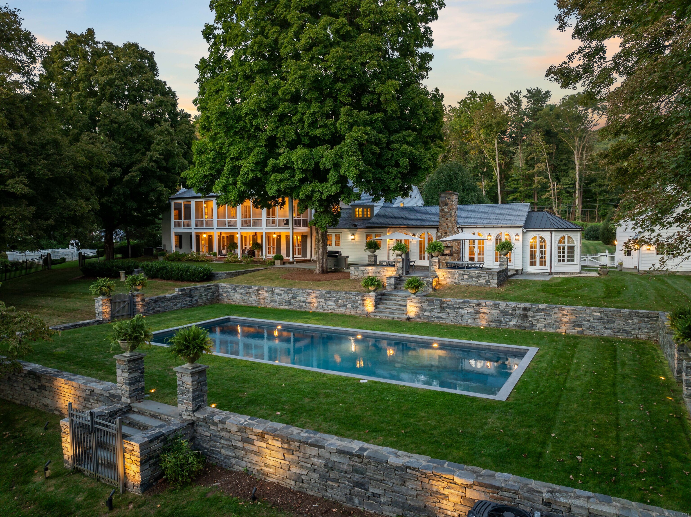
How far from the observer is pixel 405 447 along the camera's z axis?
20.2 ft

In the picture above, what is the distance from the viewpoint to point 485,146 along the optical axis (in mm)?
44969

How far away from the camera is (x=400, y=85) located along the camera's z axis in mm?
18844

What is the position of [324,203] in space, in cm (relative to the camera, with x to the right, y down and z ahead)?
(-107, -275, 1931)

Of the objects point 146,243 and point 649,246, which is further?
point 146,243

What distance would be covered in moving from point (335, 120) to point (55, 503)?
675 inches

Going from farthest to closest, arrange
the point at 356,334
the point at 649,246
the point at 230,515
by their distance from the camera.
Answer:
the point at 356,334 > the point at 649,246 > the point at 230,515

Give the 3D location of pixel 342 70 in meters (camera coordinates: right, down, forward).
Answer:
(-0.12, -8.59, 17.50)

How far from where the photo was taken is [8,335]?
7.79 metres

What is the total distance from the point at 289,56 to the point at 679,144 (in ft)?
52.6

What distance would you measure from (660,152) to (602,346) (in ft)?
20.4

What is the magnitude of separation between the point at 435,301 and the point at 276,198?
11512 millimetres

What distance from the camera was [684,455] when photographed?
589cm

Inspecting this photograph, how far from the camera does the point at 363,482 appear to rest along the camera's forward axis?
5.41 m

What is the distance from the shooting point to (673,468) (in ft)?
18.3

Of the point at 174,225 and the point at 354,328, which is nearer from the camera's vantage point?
the point at 354,328

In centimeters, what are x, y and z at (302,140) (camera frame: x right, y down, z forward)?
(-211, -575, 1870)

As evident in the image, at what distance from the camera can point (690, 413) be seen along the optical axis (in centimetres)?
709

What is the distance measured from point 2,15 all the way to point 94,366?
18.6m

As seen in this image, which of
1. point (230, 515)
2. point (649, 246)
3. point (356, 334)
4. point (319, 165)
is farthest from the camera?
point (319, 165)

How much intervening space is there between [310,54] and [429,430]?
54.8 ft

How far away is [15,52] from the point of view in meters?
18.7

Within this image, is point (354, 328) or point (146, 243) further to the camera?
point (146, 243)
